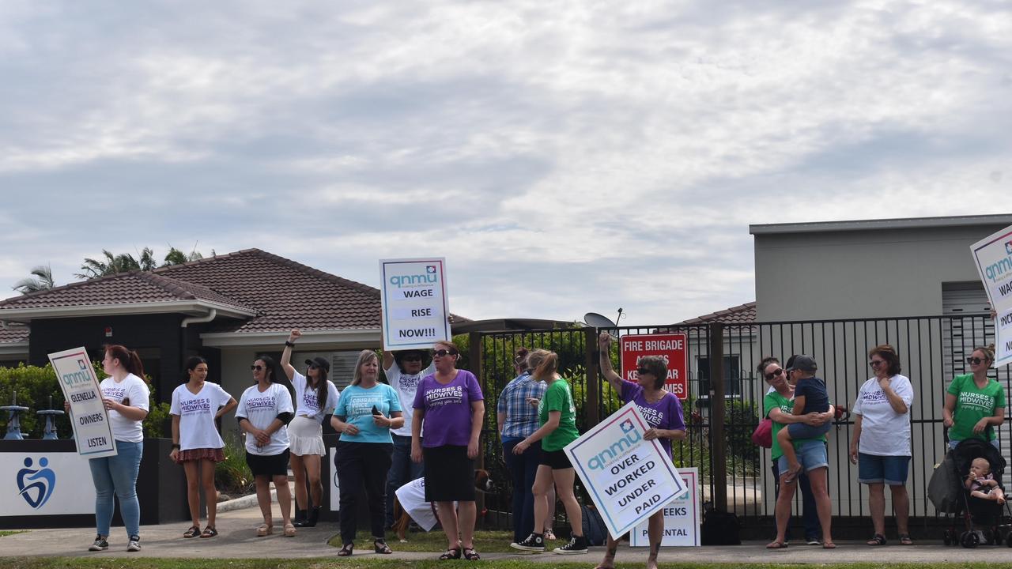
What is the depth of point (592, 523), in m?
10.453
